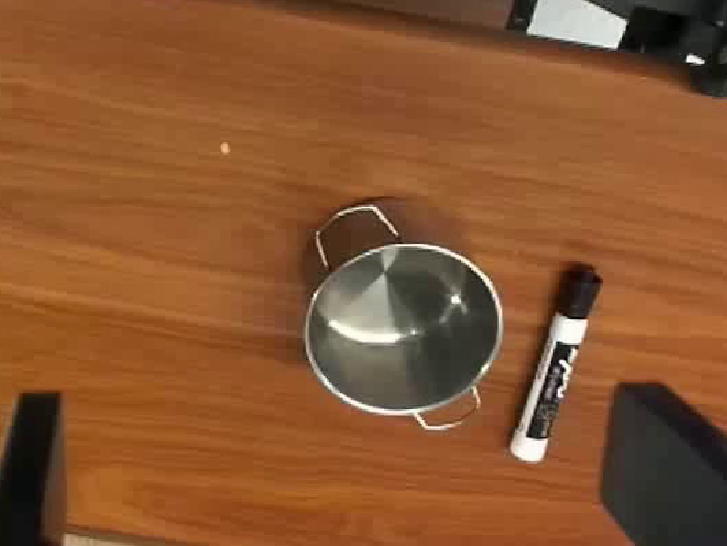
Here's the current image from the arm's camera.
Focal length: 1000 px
Say how far the pot at pixel 405,329 is from the tabletop at pixel 84,223. (Unit: centimeters) Round it. Use a full sentence.

A straight line from the pot at pixel 405,329 to the tabletop at pixel 84,223 would be 19 centimetres long.

Say how far the marker at pixel 554,368 is from the point at 77,63. (Unit: centimeters) Round it. Use a full sentence.

A straight line from the marker at pixel 554,368 to the point at 77,63 would be 32 centimetres long.

Say how far the point at 657,344 is from the point at 690,288. (Unit: centimeters) Round it. Use a full sentence.

A straight line from the point at 657,344 to the point at 690,288 would be 4 centimetres long.

